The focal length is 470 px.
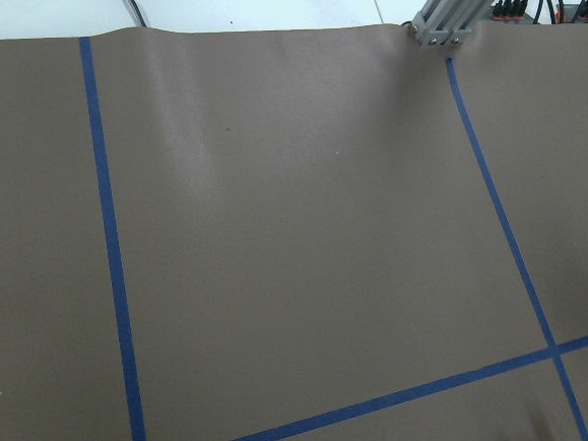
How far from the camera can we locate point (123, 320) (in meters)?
0.393

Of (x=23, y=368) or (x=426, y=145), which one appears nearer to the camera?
(x=23, y=368)

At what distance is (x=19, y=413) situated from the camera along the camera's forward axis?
356 millimetres

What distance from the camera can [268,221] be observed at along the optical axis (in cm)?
45.0

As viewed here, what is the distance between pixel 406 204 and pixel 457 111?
0.471ft

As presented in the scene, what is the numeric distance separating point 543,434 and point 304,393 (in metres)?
0.240

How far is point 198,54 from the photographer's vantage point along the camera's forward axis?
49.1cm

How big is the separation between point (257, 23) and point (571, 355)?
21.96 inches

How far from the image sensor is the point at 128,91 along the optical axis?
0.459m

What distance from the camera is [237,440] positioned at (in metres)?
0.383

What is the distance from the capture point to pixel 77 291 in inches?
15.45

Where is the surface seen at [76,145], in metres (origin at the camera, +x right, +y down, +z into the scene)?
(-0.196, -0.067, 0.431)

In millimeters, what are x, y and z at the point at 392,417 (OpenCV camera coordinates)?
(88, 175, 416)

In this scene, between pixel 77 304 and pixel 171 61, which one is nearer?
pixel 77 304

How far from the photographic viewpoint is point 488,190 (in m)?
0.520

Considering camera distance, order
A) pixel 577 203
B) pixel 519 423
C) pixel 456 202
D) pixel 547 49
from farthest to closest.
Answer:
pixel 547 49, pixel 577 203, pixel 456 202, pixel 519 423

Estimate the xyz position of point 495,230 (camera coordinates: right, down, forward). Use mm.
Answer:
(218, 10, 505)

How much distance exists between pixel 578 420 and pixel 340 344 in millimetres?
255

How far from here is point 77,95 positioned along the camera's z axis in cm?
44.7

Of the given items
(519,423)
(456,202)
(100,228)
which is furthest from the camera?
(456,202)

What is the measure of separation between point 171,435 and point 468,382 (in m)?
0.273

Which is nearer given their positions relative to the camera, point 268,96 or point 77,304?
point 77,304

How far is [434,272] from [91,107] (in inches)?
14.46
